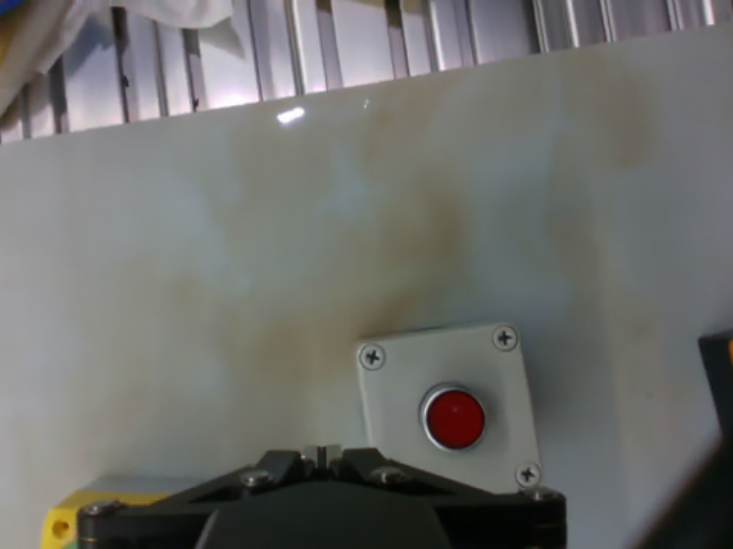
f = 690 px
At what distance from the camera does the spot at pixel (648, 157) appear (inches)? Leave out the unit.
15.9
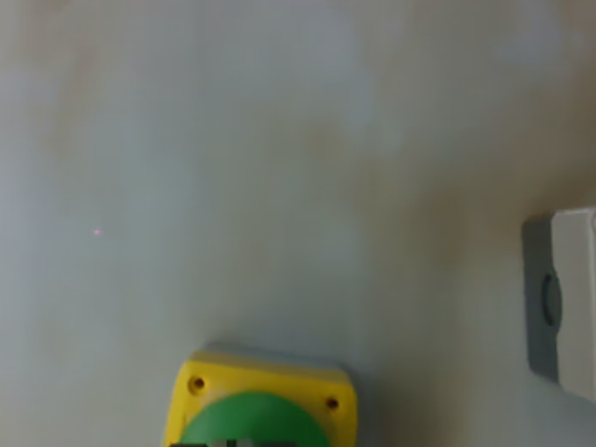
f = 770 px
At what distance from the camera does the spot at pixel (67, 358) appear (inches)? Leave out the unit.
14.3
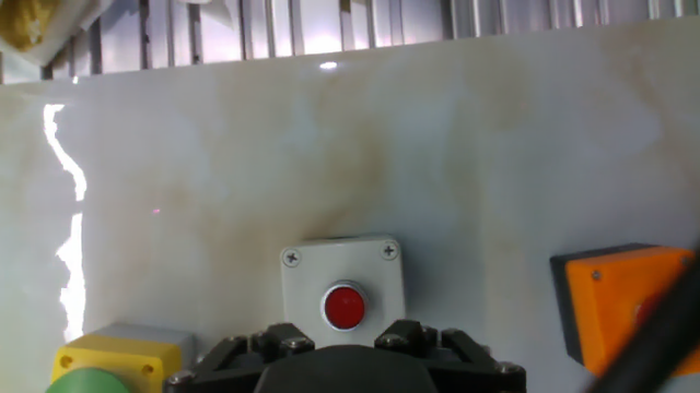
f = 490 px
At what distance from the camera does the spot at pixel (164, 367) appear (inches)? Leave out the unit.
12.6
